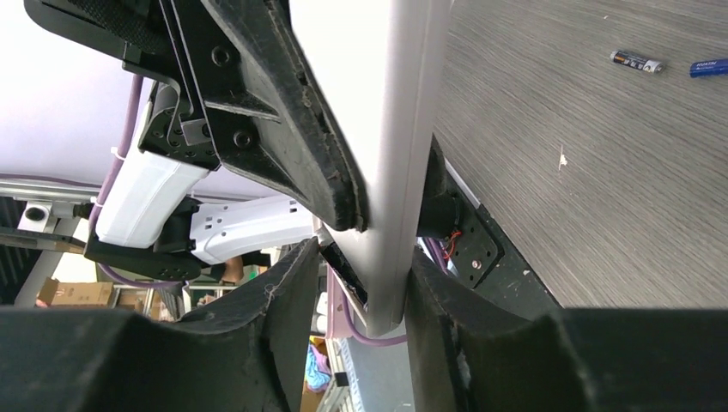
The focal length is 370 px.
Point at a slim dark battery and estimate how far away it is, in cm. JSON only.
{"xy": [627, 59], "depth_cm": 29.2}
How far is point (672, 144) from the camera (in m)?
0.266
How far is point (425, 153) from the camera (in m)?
0.084
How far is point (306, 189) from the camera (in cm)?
10.2
